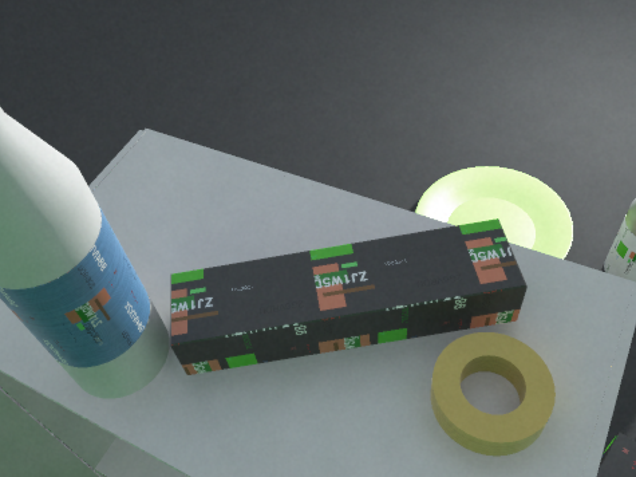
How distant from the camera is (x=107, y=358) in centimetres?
32.5

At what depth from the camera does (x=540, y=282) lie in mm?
381

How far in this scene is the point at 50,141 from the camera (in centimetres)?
123.9

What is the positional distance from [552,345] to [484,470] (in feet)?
0.269

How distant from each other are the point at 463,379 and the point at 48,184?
0.232 meters

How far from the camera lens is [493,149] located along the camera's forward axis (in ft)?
3.666

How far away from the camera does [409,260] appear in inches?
13.92

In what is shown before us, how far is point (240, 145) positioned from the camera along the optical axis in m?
1.182

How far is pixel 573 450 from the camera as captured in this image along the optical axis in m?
0.321

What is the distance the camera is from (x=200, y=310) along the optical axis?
1.134 feet

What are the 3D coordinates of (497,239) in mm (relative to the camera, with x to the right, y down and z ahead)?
(99, 0, 357)

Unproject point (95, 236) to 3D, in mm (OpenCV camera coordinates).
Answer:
(-99, -1, 279)

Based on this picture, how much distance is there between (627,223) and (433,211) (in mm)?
284

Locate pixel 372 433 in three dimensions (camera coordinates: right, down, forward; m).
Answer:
(0.028, 0.101, 0.335)

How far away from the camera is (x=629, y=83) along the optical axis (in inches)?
46.66
